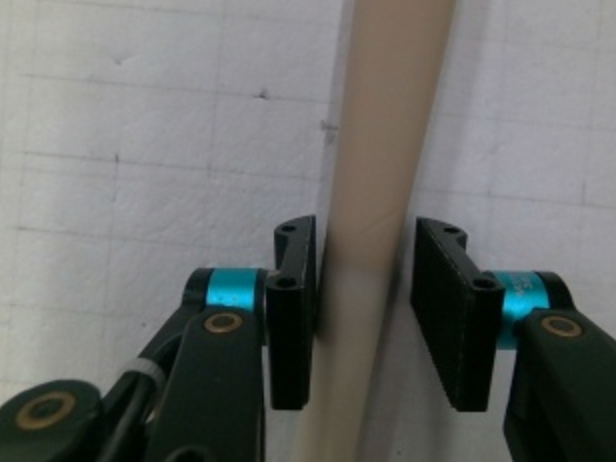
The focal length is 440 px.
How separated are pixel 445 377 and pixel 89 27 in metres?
0.117

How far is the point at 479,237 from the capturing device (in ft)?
0.354

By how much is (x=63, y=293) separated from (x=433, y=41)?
10.6 centimetres

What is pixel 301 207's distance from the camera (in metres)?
0.110

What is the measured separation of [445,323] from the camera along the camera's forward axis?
77 mm

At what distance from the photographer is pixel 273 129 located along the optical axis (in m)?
0.110

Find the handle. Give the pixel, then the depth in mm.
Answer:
[377,193], 83 mm

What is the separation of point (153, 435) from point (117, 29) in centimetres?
10.2

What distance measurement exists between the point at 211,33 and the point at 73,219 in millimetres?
59

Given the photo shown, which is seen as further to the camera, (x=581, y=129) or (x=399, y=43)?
(x=581, y=129)

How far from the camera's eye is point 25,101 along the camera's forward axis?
4.44 inches

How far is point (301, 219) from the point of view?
0.100m

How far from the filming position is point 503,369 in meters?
0.094

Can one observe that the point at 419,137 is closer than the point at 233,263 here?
Yes

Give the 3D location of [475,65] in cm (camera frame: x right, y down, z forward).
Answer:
(4.2, -4.2, 10.7)

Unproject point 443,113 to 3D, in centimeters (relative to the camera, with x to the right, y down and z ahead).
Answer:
(3.4, -3.0, 10.8)

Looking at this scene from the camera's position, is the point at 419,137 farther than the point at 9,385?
No

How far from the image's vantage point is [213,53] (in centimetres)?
11.0
